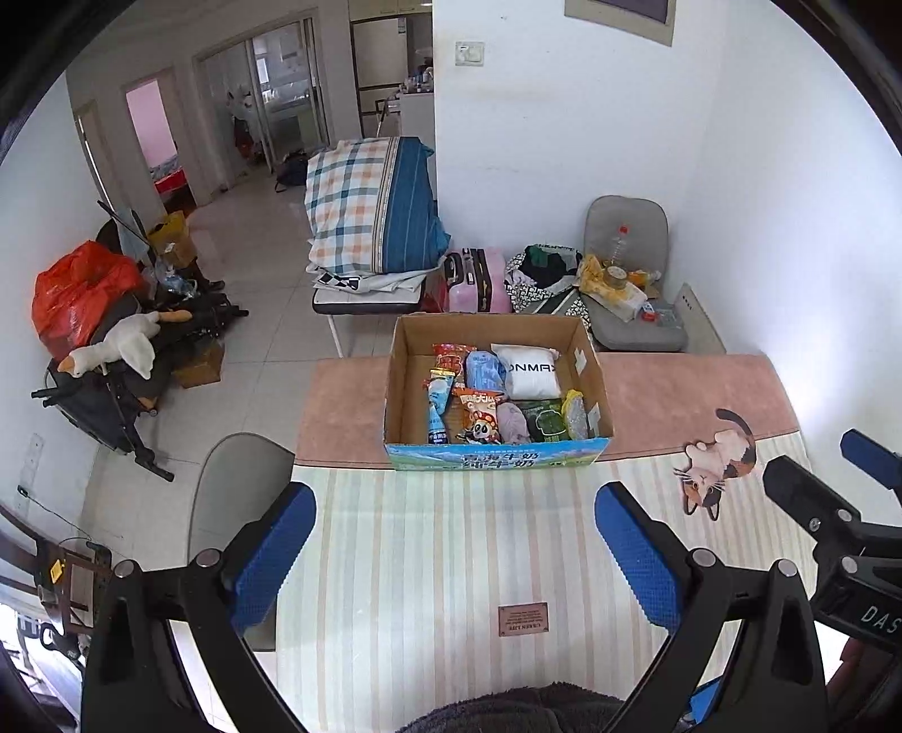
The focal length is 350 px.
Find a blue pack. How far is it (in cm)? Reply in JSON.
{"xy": [484, 370], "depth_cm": 61.8}
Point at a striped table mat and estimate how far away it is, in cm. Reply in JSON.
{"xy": [451, 564], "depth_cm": 46.6}
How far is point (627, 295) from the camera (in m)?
1.125
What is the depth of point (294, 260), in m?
2.118
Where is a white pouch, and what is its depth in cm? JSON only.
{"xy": [533, 371], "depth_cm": 58.7}
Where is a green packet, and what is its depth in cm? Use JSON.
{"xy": [544, 420], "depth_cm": 54.8}
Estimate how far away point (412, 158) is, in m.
1.104
